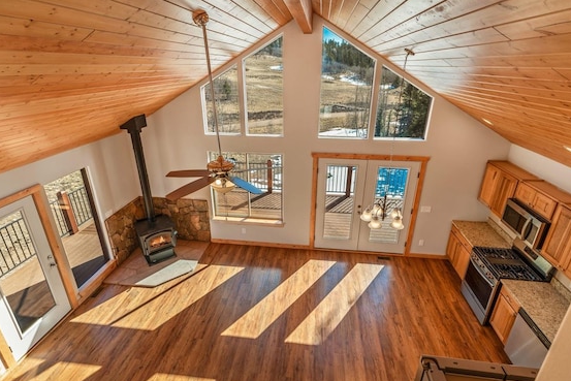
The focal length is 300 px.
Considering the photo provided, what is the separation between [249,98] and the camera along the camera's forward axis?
5.62 metres

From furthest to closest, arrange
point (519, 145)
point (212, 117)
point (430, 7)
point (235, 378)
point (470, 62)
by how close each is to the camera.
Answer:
point (212, 117), point (519, 145), point (235, 378), point (470, 62), point (430, 7)

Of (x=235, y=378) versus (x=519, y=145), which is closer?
(x=235, y=378)

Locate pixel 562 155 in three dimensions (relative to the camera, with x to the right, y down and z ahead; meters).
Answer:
(3.27, -0.41, 3.58)

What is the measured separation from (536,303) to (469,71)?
2955 mm

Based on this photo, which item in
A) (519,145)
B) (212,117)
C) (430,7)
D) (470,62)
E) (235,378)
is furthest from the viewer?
(212,117)

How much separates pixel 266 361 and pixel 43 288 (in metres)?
3.64

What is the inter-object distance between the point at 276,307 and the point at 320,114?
3.41 metres

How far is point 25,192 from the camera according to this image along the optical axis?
153 inches

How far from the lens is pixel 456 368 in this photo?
2057mm

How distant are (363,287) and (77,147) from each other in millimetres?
5207

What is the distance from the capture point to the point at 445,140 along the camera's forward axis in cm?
524

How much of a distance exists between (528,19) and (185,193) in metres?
2.93

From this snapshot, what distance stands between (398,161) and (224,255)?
3825mm

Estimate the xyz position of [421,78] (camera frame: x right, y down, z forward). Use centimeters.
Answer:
(205, -167, 459)

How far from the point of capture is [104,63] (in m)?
2.46

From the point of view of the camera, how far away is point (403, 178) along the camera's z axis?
18.5 feet

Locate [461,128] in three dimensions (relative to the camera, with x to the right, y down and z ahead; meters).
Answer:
(2.96, -1.04, 5.12)

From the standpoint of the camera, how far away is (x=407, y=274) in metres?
5.55

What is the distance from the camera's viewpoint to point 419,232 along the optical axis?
5.85m

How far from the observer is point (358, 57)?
5153 millimetres

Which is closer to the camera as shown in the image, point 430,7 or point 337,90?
point 430,7

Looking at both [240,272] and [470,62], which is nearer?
[470,62]
